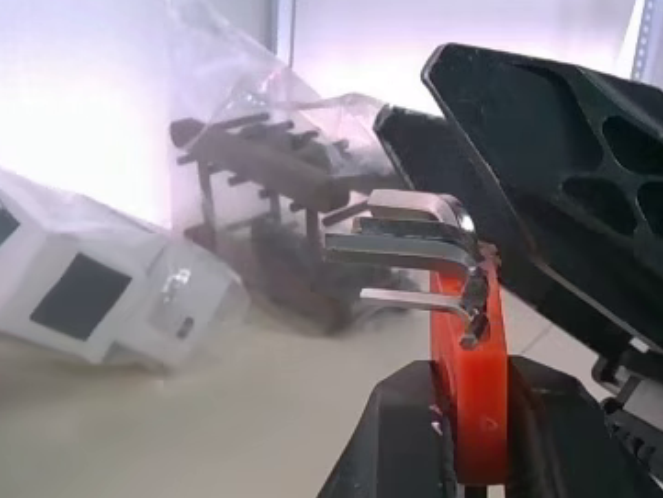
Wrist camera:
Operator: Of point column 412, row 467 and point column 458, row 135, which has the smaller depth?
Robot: Going with point column 412, row 467.
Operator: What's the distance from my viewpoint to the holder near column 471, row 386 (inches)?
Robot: I'd estimate 3.1 in.
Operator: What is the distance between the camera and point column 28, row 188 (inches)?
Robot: About 18.2 in.
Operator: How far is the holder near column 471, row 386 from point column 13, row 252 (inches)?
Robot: About 15.1 in.
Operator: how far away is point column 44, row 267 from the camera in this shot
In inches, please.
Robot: About 16.5 in.
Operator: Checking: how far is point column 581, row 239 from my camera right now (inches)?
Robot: Estimated at 3.2 in.
